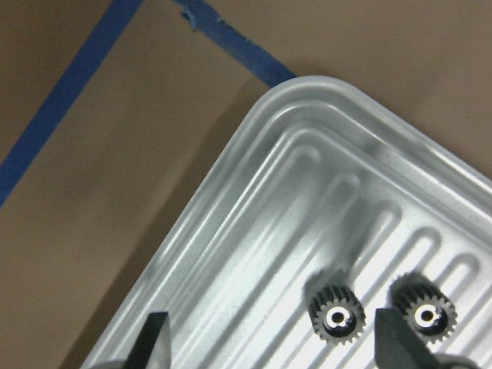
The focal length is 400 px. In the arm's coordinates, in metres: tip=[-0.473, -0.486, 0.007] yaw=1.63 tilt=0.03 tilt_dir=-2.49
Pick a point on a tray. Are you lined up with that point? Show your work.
Tray: pixel (248, 177)
Spot straight below the gripper: (269, 315)
Offset right in the picture ≈ -0.008 m
Offset up in the picture ≈ 0.059 m
Picture right, in the arm's axes = (cos(yaw), sin(yaw)) = (cos(1.63), sin(1.63)) = (-0.059, 0.998)
Picture up, in the arm's axes = (-sin(yaw), cos(yaw)) = (-0.998, -0.059)
Move = offset right × picture right + offset up × picture up = -0.008 × (-0.059, 0.998) + 0.059 × (-0.998, -0.059) = (-0.058, -0.011) m
New position = tip + move = (-0.473, -0.486) + (-0.058, -0.011) = (-0.531, -0.497) m
Distance to move = √((-0.058)² + (-0.011)²) = 0.059 m
Lined up (within 0.02 m)? 0.059 ≥ 0.02, so no
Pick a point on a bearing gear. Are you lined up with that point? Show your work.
Bearing gear: pixel (337, 316)
Spot straight below the gripper: (269, 315)
Offset right in the picture ≈ 0.027 m
Offset up in the picture ≈ 0.002 m
Picture right, in the arm's axes = (cos(yaw), sin(yaw)) = (cos(1.63), sin(1.63)) = (-0.059, 0.998)
Picture up, in the arm's axes = (-sin(yaw), cos(yaw)) = (-0.998, -0.059)
Move = offset right × picture right + offset up × picture up = 0.027 × (-0.059, 0.998) + 0.002 × (-0.998, -0.059) = (-0.004, 0.027) m
New position = tip + move = (-0.473, -0.486) + (-0.004, 0.027) = (-0.477, -0.459) m
Distance to move = √((-0.004)² + 0.027²) = 0.027 m
Lined up (within 0.02 m)? 0.027 ≥ 0.02, so no
